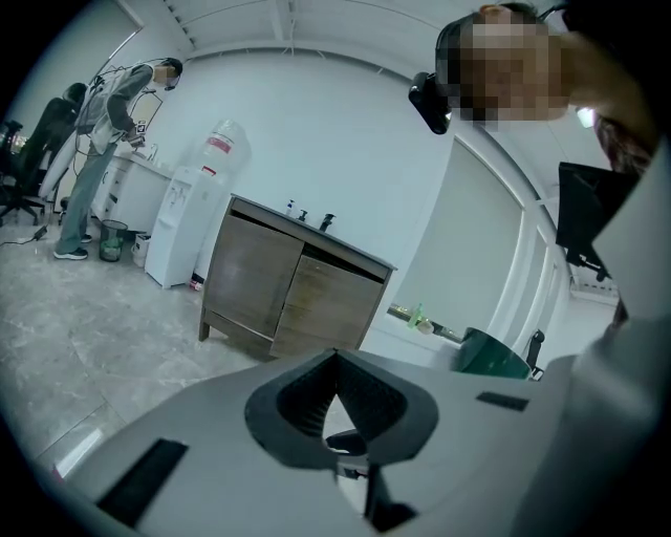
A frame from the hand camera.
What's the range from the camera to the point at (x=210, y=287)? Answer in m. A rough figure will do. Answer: approximately 0.64 meters
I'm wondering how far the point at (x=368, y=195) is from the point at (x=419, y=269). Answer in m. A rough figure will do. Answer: approximately 0.79 meters
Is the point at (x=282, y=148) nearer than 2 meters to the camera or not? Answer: yes
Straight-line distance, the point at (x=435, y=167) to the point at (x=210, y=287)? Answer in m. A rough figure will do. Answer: approximately 1.84 meters
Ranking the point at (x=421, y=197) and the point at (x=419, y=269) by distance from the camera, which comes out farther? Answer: the point at (x=419, y=269)
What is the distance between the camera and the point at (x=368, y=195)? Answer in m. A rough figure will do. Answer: approximately 1.12 meters
